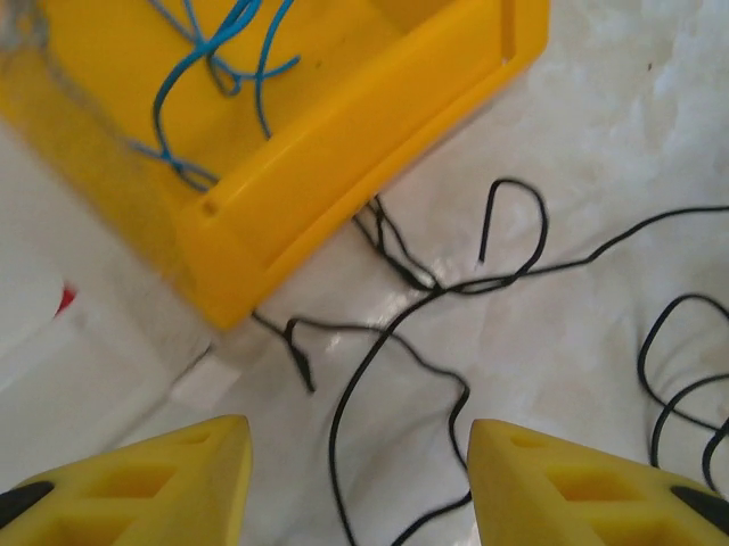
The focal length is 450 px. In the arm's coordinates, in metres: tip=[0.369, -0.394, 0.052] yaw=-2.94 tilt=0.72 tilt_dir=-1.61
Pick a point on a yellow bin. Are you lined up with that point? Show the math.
Yellow bin: pixel (343, 171)
Where the gripper would land if lowered vertically: (335, 426)
Gap right in the picture: about -0.006 m
Gap up in the picture: about 0.057 m
Picture right, in the arm's axes = (cos(yaw), sin(yaw)) = (cos(-2.94), sin(-2.94)) = (-0.980, -0.200)
Picture up, in the arm's axes = (-sin(yaw), cos(yaw)) = (0.200, -0.980)
Move = gap right * picture right + gap up * picture up = -0.006 * (-0.980, -0.200) + 0.057 * (0.200, -0.980) = (0.017, -0.055) m
Goal = tip + move = (0.369, -0.394) + (0.017, -0.055) = (0.386, -0.449) m
Length of the move = sqrt(0.017^2 + (-0.055)^2) = 0.058 m
Lined up (within 0.02 m)? 0.058 >= 0.02, so no
